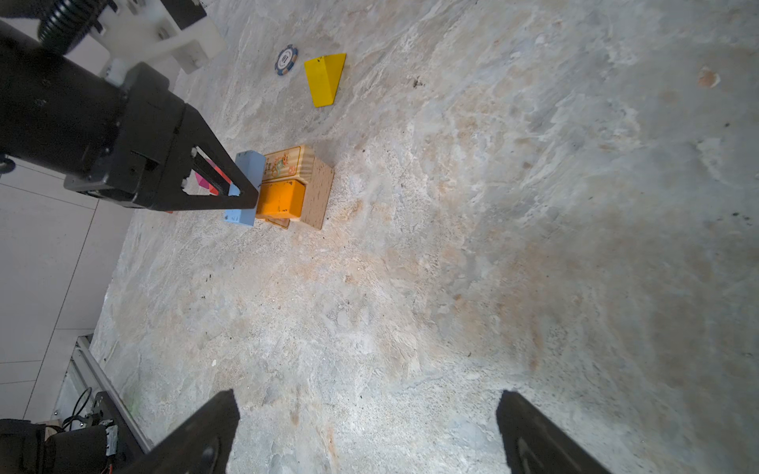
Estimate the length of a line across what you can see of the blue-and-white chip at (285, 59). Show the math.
Physical size: about 4.3 cm
Edge pixels: (280, 76), (291, 44)
Size in pixels = sqrt((291 - 280)^2 + (76 - 44)^2) = 34 px
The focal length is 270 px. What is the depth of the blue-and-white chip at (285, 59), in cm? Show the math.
Distance = focal length * physical size / size in pixels = 270 * 4.3 / 34 = 34.1 cm
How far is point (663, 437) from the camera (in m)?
0.123
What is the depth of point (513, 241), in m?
0.173
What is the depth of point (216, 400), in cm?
9.0
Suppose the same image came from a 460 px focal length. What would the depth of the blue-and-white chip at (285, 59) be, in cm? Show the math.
Distance = focal length * physical size / size in pixels = 460 * 4.3 / 34 = 58.2 cm
